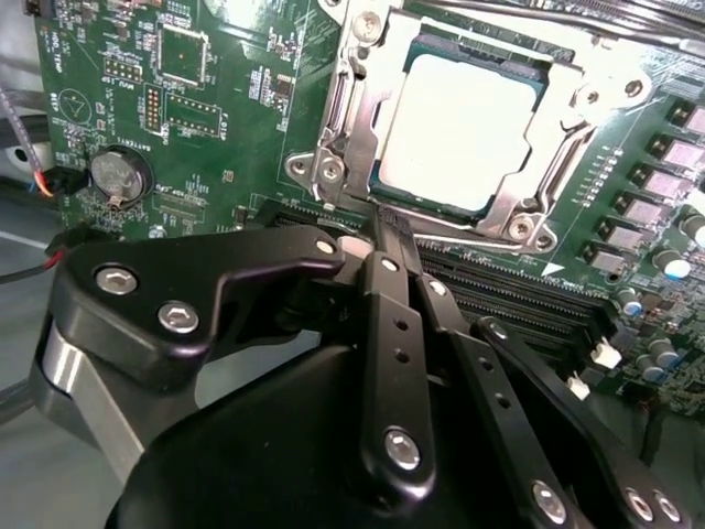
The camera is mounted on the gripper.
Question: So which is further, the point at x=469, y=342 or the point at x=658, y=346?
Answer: The point at x=658, y=346.

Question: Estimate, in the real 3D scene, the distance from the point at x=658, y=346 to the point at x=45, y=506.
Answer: Roughly 215 mm in a straight line.

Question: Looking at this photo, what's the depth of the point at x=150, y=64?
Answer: About 146 mm from the camera.

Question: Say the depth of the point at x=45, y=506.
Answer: Maybe 110 mm.

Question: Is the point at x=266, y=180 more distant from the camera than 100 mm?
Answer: yes

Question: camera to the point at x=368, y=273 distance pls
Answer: Its depth is about 110 mm.

